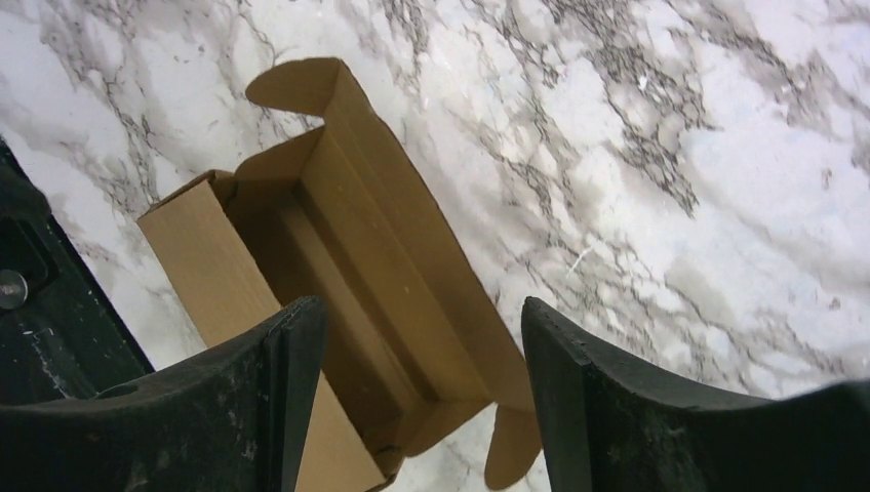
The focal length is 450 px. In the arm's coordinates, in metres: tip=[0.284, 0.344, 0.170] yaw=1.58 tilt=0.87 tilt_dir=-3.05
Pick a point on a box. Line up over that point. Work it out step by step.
Box: pixel (321, 224)
Where the gripper would land: (452, 275)
Offset right in the picture ≈ -0.089 m
Offset up in the picture ≈ 0.035 m
Picture right, in the arm's axes = (cos(yaw), sin(yaw)) = (cos(1.58), sin(1.58)) = (-0.009, 1.000)
Picture up, in the arm's axes = (-sin(yaw), cos(yaw)) = (-1.000, -0.009)
Move = offset right × picture right + offset up × picture up = -0.089 × (-0.009, 1.000) + 0.035 × (-1.000, -0.009) = (-0.034, -0.089) m
Goal = tip + move = (0.284, 0.344) + (-0.034, -0.089) = (0.250, 0.255) m
Distance to move = √((-0.034)² + (-0.089)²) = 0.095 m
Lined up already (within 0.02 m)? 0.095 ≥ 0.02, so no
